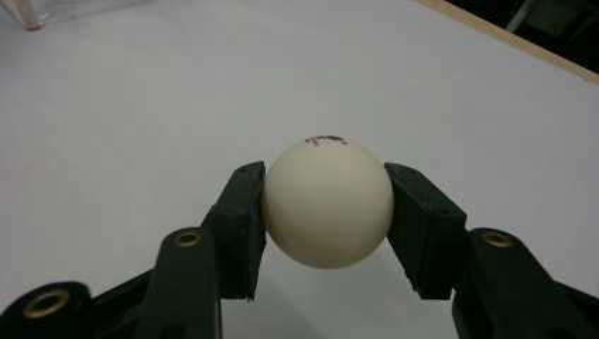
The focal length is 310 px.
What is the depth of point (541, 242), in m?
0.181
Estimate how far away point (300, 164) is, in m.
0.080
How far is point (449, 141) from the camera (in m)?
0.223
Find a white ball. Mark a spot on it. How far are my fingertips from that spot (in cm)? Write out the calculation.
Where the fingertips would meet: pixel (323, 186), depth ≈ 11.2 cm
White ball: pixel (327, 194), depth ≈ 7.6 cm
Ahead = object depth − fingertip depth = 7.6 − 11.2 = -3.6 cm
Right of the fingertips ≈ -0.2 cm
Down from the fingertips ≈ 0.0 cm
Distance = √(ahead² + right² + down²) = √((-3.6)² + (-0.2)² + 0.0²) = 3.6 cm
